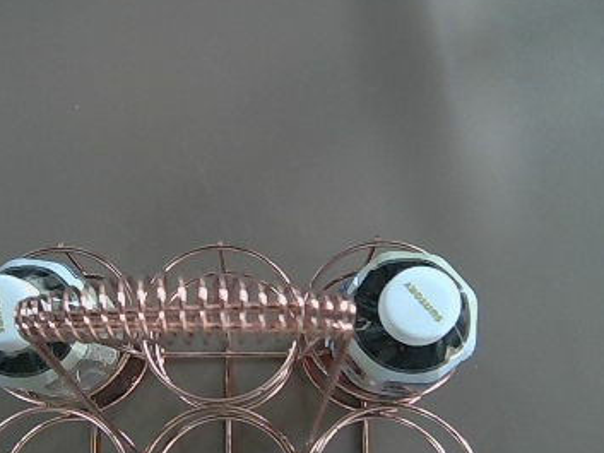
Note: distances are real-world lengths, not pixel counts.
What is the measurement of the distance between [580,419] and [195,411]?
24.7cm

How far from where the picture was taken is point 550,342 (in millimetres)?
540

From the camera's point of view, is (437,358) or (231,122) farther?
(231,122)

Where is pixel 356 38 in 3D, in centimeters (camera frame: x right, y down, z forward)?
(3.9, -13.9, 60.4)

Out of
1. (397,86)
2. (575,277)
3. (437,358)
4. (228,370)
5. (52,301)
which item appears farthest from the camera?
(397,86)

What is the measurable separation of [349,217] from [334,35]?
14.3 centimetres

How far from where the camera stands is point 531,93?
23.49 inches

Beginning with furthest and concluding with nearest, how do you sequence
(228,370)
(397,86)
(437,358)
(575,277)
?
1. (397,86)
2. (575,277)
3. (228,370)
4. (437,358)

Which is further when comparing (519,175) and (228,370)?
(519,175)

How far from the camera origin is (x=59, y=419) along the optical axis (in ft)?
1.64

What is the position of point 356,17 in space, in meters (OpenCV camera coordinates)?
(0.040, -0.155, 0.610)

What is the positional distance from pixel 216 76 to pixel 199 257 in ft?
0.46

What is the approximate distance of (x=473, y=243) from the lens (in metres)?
0.56

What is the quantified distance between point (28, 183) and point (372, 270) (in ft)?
1.00

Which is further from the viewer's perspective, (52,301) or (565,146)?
(565,146)

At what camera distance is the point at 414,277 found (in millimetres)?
324

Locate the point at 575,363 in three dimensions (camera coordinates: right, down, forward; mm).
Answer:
(178, 90, 537)

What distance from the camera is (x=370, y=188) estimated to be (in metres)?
0.57

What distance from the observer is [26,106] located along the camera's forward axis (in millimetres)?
575

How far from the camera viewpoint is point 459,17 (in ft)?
2.01

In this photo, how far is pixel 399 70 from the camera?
59.8cm

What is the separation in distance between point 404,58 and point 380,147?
73mm

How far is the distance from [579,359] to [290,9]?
0.32m
